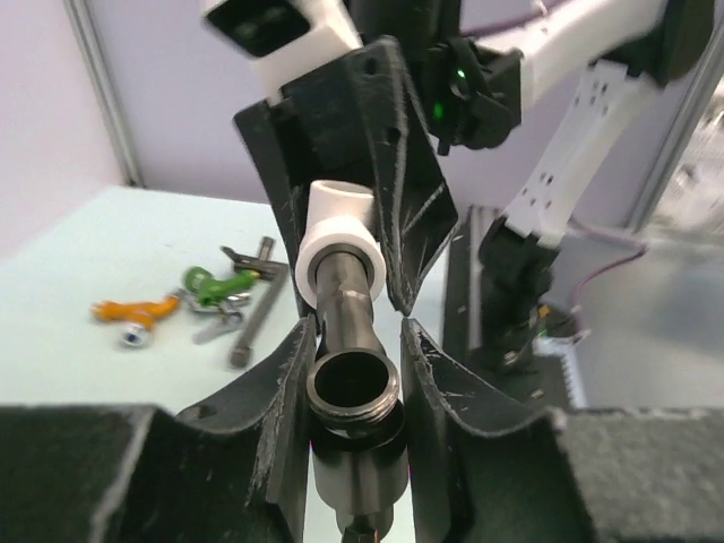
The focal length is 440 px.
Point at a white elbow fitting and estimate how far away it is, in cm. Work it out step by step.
Pixel: (341, 212)
Endpoints: (300, 244), (378, 244)
Apparent size = 378 - 300 = 78 px
True size ≈ 3.4 cm
Distance = focal length * true size / apparent size = 440 * 3.4 / 78 = 19.2 cm
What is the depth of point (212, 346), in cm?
56.7
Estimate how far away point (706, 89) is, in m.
0.651
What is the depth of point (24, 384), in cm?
51.2
